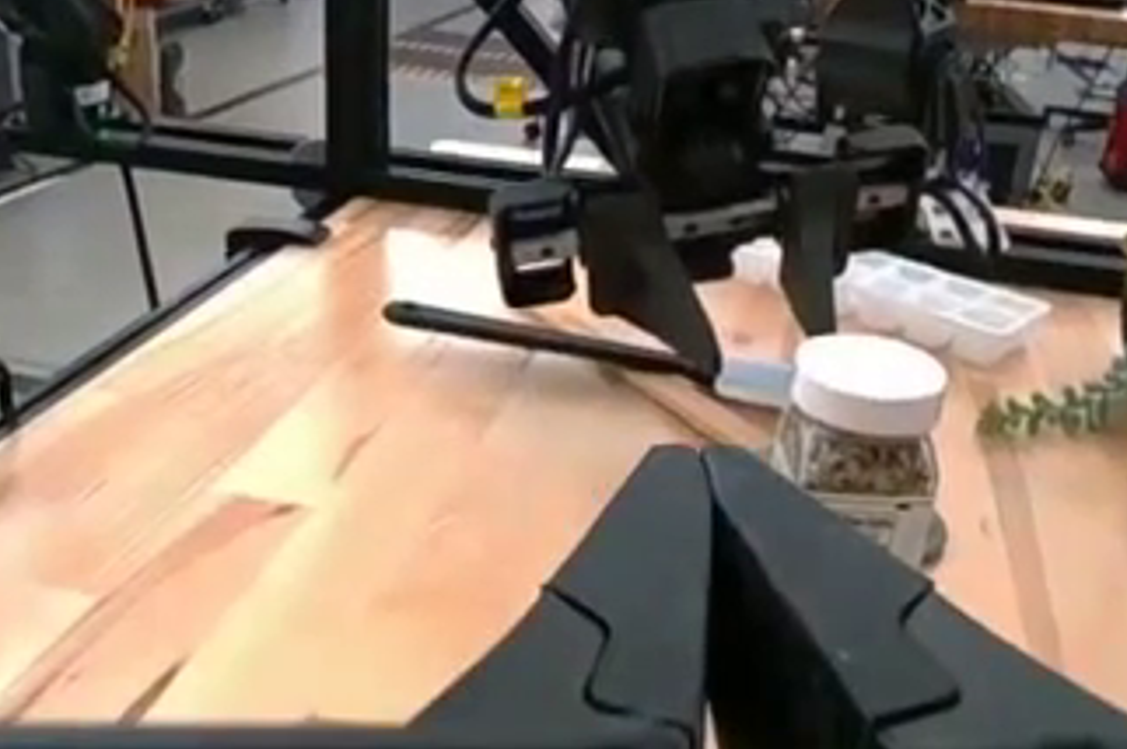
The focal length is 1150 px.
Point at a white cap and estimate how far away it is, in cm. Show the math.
Location: (866, 376)
Edges: (792, 386), (946, 386)
Size in pixels = 946 - 792 = 154 px
True size ≈ 4.3 cm
Depth = focal length × true size / size in pixels = 1150 × 4.3 / 154 = 32.1 cm
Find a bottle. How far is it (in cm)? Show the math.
Location: (852, 449)
Edges: (775, 445), (932, 452)
Size in pixels = √((932 - 775)² + (452 - 445)²) = 157 px
True size ≈ 4.4 cm
Depth = focal length × true size / size in pixels = 1150 × 4.4 / 157 = 32.2 cm
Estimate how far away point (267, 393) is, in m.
0.52
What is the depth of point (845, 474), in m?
0.32
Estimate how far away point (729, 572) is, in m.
0.09
